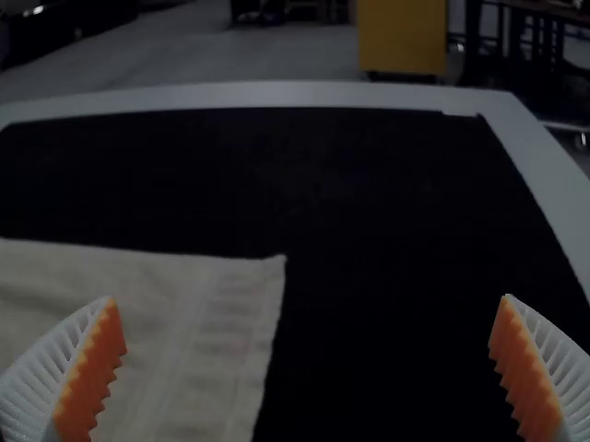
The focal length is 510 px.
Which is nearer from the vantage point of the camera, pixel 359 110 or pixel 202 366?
pixel 202 366

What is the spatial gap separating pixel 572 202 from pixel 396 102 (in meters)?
0.456

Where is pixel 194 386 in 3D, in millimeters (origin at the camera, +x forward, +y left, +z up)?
(334, 75, -108)

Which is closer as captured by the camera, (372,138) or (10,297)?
(10,297)

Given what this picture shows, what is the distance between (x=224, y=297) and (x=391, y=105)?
620mm

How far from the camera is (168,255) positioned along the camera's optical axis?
482 millimetres

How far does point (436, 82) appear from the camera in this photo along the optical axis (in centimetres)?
351.0

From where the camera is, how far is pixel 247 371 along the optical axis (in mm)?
348

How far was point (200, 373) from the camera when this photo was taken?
1.130 ft

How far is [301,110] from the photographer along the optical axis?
2.933ft

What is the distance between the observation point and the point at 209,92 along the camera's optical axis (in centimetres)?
104.6

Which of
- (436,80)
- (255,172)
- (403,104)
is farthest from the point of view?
(436,80)

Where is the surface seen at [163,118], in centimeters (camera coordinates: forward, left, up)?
(89.0, 25.5, 21.0)

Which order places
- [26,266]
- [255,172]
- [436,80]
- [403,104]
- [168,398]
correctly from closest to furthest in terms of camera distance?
[168,398]
[26,266]
[255,172]
[403,104]
[436,80]

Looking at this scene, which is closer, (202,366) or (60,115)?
(202,366)

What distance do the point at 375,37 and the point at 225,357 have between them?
3.398 meters

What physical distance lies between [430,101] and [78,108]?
77.1cm

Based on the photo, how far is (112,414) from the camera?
11.98 inches

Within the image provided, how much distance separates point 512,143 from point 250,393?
62.1 centimetres

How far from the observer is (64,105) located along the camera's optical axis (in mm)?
1075

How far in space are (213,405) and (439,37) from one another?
134.95 inches

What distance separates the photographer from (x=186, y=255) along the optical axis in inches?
18.98

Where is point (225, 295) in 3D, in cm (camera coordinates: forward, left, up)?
(42.7, 6.5, -5.4)
